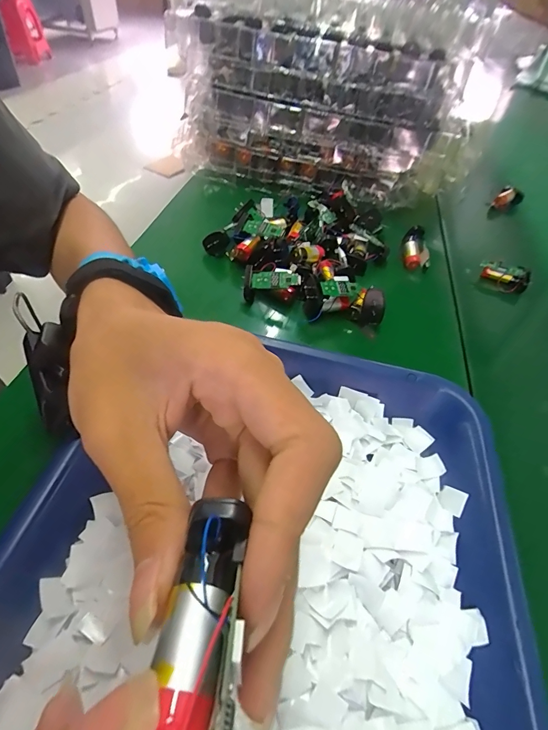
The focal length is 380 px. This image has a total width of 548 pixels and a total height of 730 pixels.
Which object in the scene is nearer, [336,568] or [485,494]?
[336,568]

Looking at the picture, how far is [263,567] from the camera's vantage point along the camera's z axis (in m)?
0.092

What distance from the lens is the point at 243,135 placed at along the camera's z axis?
46.3cm

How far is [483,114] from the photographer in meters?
1.321

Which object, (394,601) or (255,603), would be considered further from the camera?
(394,601)

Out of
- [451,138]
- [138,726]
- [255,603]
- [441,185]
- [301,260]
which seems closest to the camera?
[138,726]

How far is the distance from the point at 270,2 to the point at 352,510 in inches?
20.04

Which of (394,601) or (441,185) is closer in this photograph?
(394,601)

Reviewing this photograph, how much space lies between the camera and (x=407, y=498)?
9.15 inches

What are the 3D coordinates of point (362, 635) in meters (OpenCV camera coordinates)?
(0.043, 0.130, 0.182)

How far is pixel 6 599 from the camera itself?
177 millimetres

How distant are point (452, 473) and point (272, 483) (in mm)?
198

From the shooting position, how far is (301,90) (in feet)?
1.388

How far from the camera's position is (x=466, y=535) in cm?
21.9

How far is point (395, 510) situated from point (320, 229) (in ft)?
0.980

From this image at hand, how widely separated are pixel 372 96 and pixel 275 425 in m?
0.443

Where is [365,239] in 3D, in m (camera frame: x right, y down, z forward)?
(0.100, -0.137, 0.416)

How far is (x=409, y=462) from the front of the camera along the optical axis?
260 millimetres

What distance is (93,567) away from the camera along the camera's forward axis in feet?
0.627

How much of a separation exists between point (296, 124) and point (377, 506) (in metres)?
0.438

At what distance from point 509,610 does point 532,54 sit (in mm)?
2129

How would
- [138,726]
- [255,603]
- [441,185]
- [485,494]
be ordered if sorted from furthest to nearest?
[441,185], [485,494], [255,603], [138,726]

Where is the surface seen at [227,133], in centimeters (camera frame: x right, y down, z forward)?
(-5.9, -28.8, 47.5)
